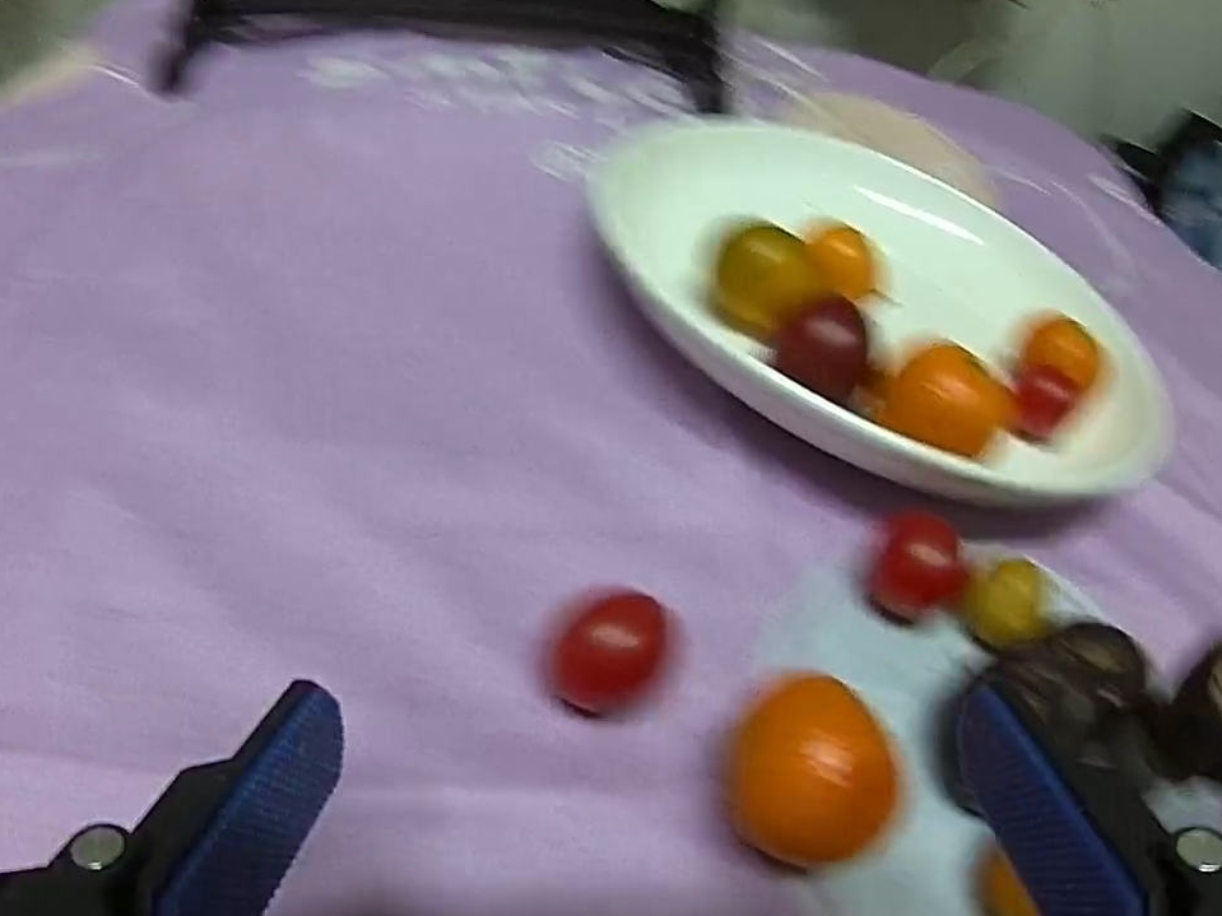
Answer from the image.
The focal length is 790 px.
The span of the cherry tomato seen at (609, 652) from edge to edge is 24 millimetres.
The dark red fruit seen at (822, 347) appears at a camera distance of 231 millimetres.
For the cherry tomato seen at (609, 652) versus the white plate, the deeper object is the white plate.
